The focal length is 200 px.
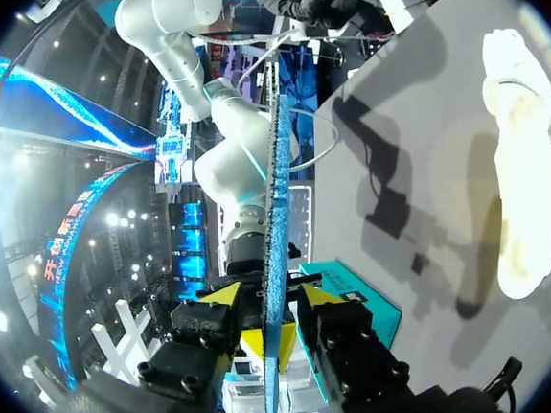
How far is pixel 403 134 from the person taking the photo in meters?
0.34

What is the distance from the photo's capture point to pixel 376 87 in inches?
15.63

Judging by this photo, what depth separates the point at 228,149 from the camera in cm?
31.4

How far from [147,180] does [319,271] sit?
627.4 centimetres

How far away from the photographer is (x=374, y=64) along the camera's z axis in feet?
1.24

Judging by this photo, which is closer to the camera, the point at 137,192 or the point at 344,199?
the point at 344,199

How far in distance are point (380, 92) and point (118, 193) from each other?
581.1cm

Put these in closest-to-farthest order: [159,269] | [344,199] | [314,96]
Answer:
[344,199] < [314,96] < [159,269]

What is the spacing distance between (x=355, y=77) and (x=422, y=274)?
547mm

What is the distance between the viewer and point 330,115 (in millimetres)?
702

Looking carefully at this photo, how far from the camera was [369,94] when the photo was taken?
433 millimetres

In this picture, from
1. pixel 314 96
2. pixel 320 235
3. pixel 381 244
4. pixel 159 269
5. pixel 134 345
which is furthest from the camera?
pixel 159 269

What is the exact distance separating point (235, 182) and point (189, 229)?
6416 mm

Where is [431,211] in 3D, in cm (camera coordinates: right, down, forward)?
(27.2, 0.7, 27.7)

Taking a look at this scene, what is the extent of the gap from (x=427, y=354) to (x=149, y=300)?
7221 millimetres

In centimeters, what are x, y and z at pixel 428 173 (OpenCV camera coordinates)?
(26.9, -6.0, 28.0)

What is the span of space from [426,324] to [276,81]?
264.2cm

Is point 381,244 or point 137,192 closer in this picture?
point 381,244

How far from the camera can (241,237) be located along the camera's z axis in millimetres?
259

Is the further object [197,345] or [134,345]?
[134,345]

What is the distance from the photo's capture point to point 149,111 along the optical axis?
4910mm

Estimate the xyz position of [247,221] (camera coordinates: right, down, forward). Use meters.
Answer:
(-0.040, 0.022, 0.289)

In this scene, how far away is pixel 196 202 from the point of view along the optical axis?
6.11 meters
